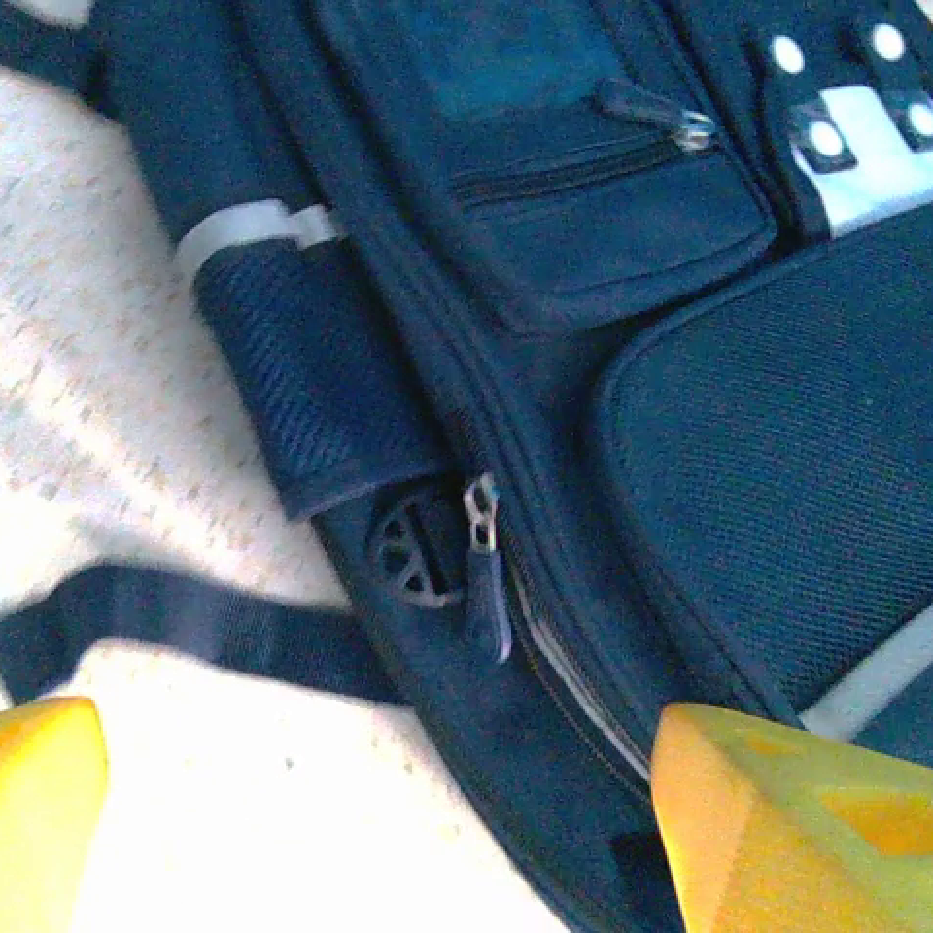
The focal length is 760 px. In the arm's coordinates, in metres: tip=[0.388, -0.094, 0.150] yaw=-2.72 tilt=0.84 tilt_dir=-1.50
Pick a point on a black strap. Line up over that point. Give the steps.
Black strap: at (193, 632)
Spot straight below the gripper: (206, 719)
Error right in the picture ≈ -0.006 m
Error up in the picture ≈ 0.024 m
Picture right, in the arm's axes = (cos(yaw), sin(yaw)) = (cos(-2.72), sin(-2.72)) = (-0.912, -0.409)
Picture up, in the arm's axes = (-sin(yaw), cos(yaw)) = (0.409, -0.912)
Move = error right * picture right + error up * picture up = -0.006 * (-0.912, -0.409) + 0.024 * (0.409, -0.912) = (0.015, -0.019) m
New position = tip + move = (0.388, -0.094) + (0.015, -0.019) = (0.403, -0.113) m
Length of the move = sqrt(0.015^2 + (-0.019)^2) = 0.024 m
Lined up already (within 0.02 m)? 0.024 >= 0.02, so no
